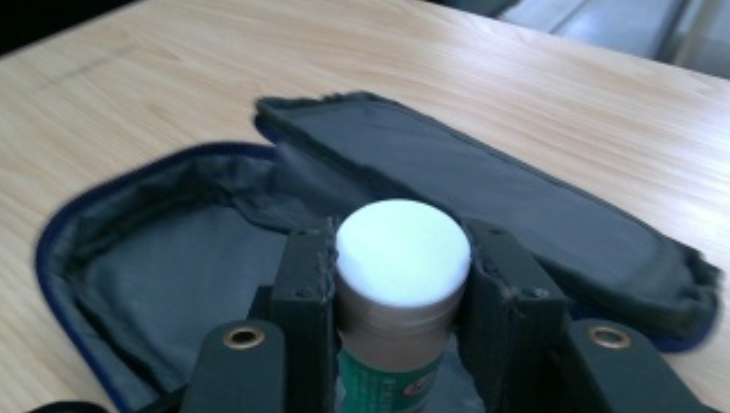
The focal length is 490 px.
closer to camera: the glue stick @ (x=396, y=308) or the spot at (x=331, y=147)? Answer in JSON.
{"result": "glue stick @ (x=396, y=308)"}

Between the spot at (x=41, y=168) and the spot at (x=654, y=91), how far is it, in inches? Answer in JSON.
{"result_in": 15.4}

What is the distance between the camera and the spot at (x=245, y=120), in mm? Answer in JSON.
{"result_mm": 319}

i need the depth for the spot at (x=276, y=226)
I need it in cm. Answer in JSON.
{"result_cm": 23.5}

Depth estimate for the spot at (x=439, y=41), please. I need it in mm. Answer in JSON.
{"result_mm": 388}

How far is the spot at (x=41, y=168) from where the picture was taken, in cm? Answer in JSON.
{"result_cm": 29.1}

